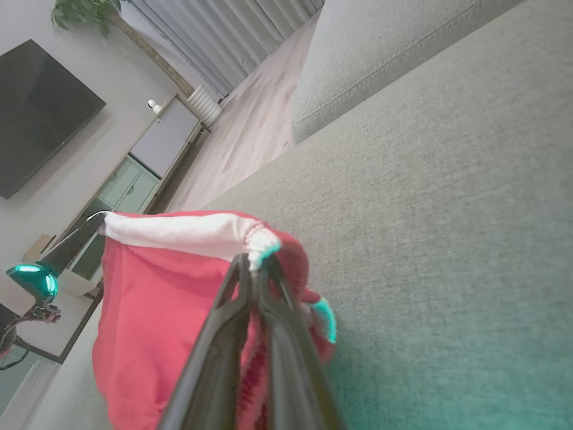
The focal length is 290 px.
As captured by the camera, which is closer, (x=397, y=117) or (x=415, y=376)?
(x=415, y=376)

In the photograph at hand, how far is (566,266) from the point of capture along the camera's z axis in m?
0.094

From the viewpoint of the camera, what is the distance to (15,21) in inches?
85.62

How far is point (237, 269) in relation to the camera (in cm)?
9.3

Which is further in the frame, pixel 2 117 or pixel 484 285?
pixel 2 117

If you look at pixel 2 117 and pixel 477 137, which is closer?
pixel 477 137

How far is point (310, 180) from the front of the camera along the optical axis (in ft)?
0.771

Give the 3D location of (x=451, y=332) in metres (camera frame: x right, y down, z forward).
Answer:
(0.055, 0.040, 0.102)

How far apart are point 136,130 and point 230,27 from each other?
163.7cm

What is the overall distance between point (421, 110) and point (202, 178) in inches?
81.12

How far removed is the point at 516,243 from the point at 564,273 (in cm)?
1.7

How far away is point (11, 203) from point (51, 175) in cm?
35.0

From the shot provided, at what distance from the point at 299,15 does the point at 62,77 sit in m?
2.312

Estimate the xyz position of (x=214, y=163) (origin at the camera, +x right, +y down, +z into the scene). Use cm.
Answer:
(-52.7, -37.2, 214.0)

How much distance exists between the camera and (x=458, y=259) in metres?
0.117

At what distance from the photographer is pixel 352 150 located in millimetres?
223

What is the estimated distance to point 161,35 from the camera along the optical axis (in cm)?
351.0

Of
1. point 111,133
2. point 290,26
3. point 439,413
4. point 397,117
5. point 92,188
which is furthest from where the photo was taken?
point 290,26

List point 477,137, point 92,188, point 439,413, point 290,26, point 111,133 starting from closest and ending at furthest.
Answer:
1. point 439,413
2. point 477,137
3. point 92,188
4. point 111,133
5. point 290,26

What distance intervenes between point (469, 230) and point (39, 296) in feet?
1.076

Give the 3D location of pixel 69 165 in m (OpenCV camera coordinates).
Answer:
(-1.683, -0.391, 2.128)

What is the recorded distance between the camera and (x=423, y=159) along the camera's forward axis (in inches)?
6.50

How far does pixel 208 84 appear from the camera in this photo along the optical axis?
149.67 inches
